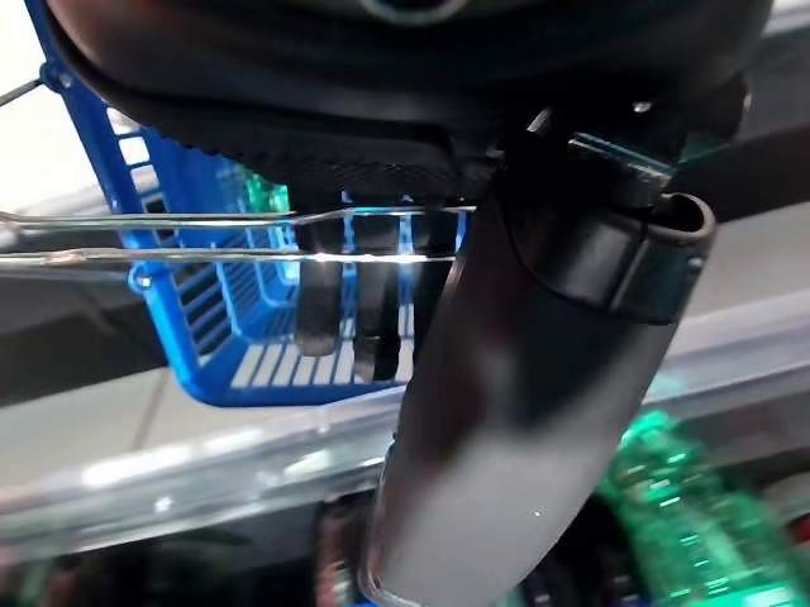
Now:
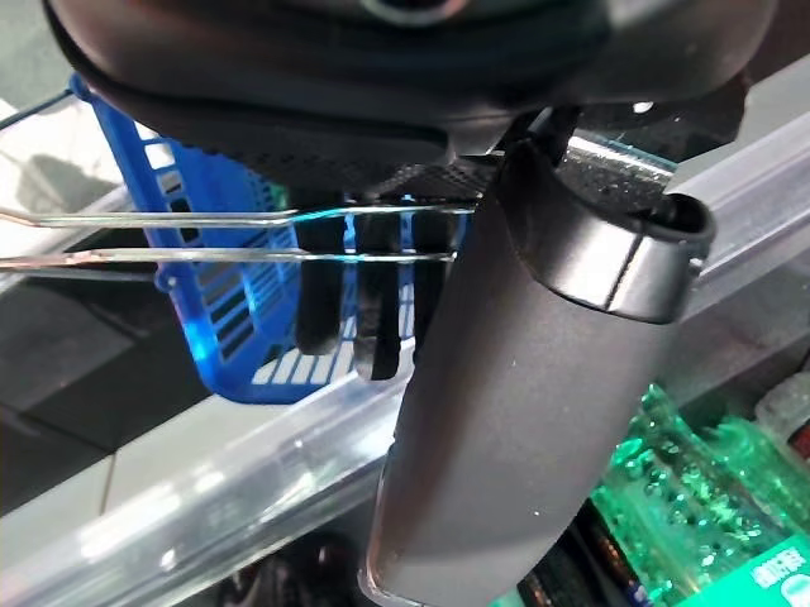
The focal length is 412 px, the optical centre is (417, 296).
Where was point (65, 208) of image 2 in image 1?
hidden
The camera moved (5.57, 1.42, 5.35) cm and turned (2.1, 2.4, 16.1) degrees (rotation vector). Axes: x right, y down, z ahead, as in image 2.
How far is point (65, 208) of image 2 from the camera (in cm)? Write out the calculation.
In image 1: hidden, so can't triangulate
Depth by eye ≈ 56.4 cm
